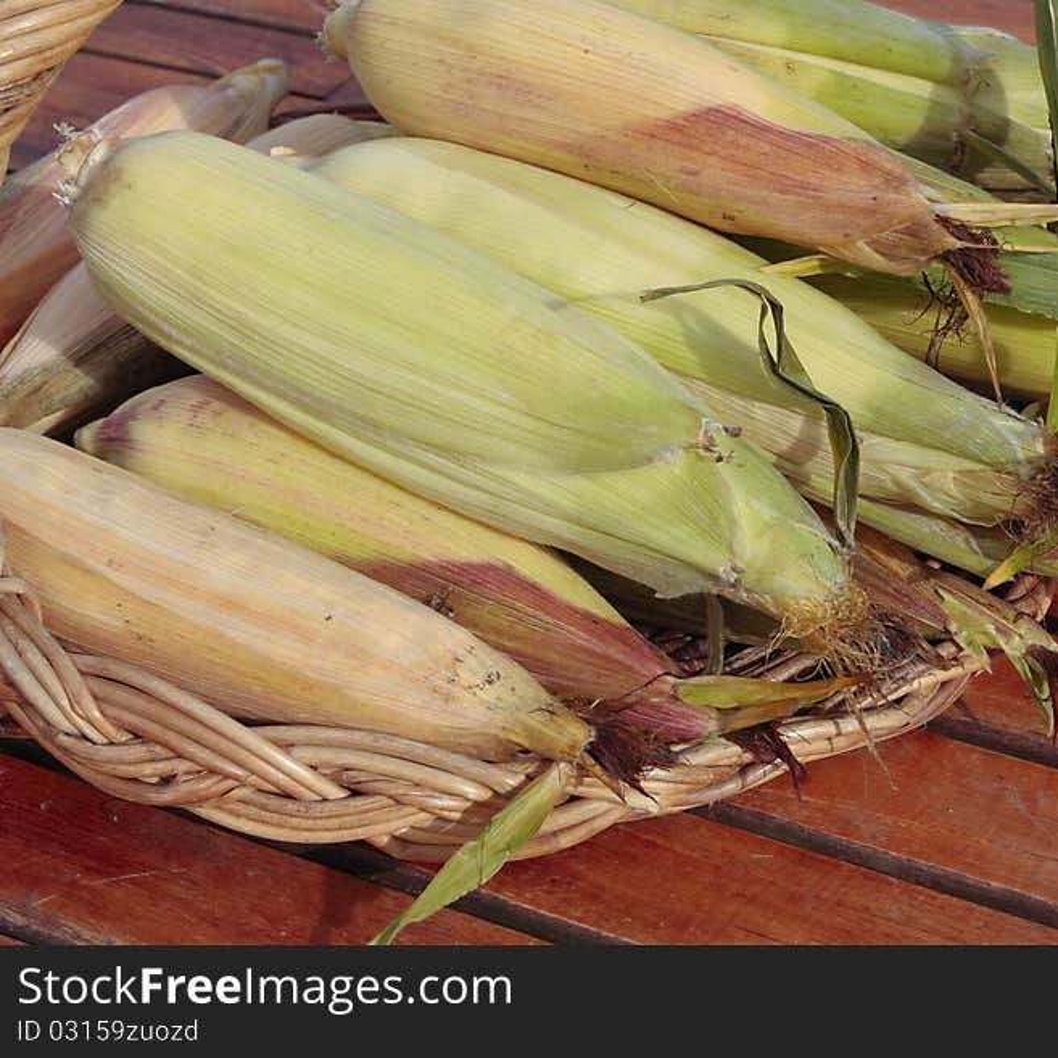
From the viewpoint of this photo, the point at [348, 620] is 0.66 m away.
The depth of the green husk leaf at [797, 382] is 0.63 m.
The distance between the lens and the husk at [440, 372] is 0.66 m.
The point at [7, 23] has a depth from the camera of 0.69 m.
